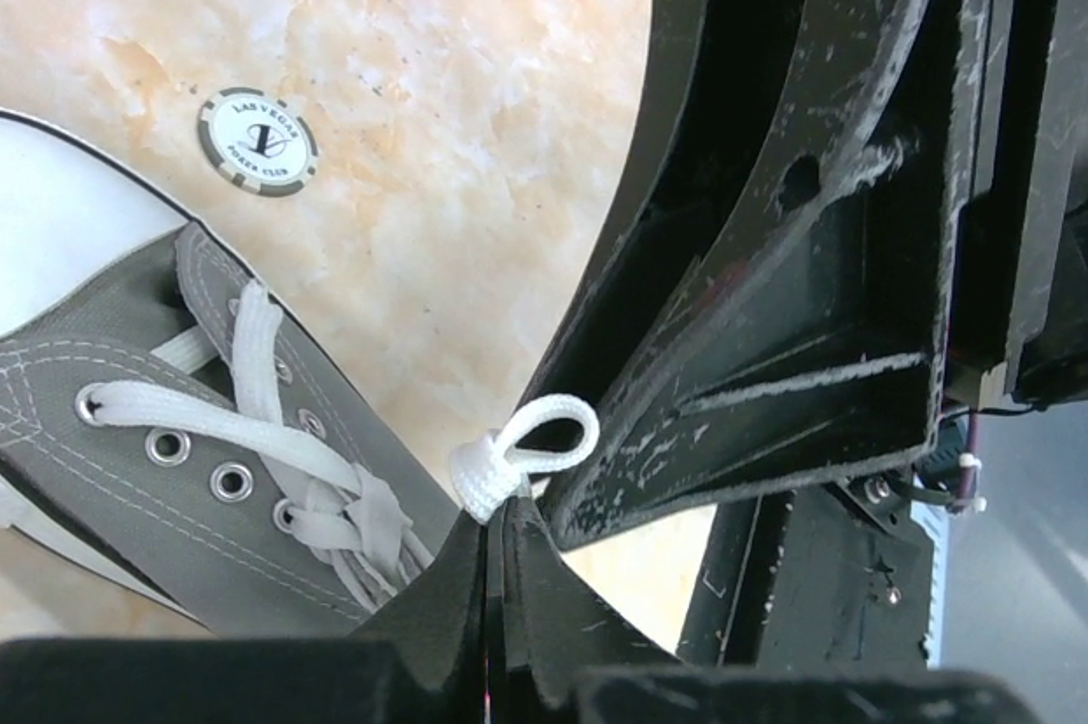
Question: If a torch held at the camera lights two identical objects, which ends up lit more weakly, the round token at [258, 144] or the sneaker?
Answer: the round token

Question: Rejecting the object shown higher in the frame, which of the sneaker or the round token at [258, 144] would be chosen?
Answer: the sneaker

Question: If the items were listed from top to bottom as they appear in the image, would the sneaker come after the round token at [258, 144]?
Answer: yes

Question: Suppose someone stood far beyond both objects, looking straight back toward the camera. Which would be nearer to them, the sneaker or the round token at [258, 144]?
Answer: the round token

